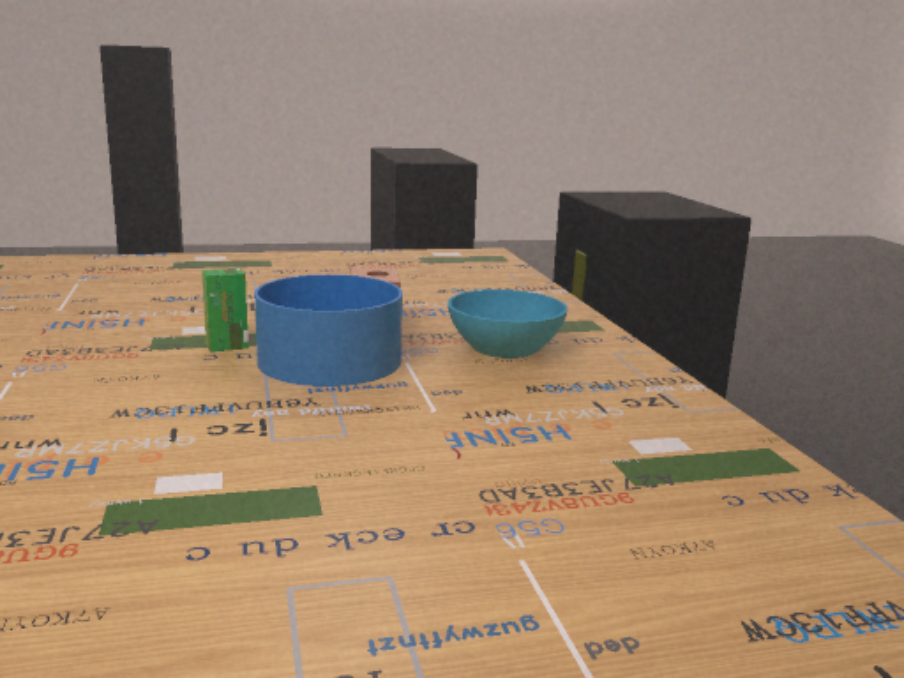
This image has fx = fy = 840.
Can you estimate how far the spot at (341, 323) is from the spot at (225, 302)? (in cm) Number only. 14.6
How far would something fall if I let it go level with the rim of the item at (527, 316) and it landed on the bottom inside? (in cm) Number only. 3.7
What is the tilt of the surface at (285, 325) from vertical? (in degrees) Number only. 0
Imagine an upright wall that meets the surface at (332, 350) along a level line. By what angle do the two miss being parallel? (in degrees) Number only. 0
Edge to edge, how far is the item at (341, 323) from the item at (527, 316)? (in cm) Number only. 5.1
